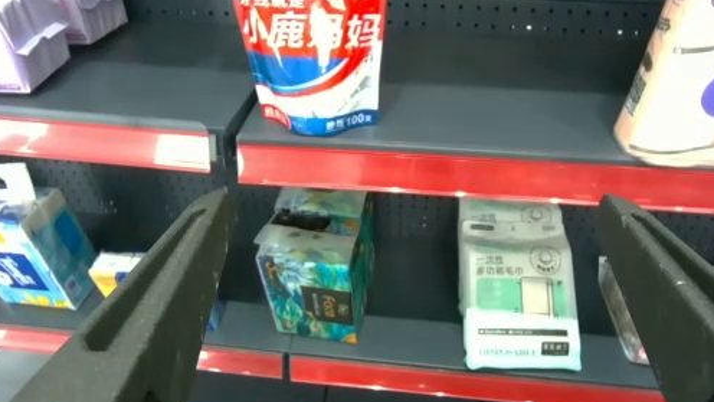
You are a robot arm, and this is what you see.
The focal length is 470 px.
Checking the spot at 324,71 against the spot at 120,67, the farther from the camera turns out to be the spot at 120,67.
The range from the camera to the spot at 85,235 is 1.060 m.
The camera's distance to the spot at 68,90 comes out to 0.611 m.
Looking through the camera, the spot at 621,342 is about 0.752 m away.
Along the camera's viewing axis, the spot at 487,260 is 0.770 m out.
The camera sees the spot at 554,394 at a depth of 0.710 m.
The spot at 68,90 and the spot at 85,235 are 0.551 m apart.
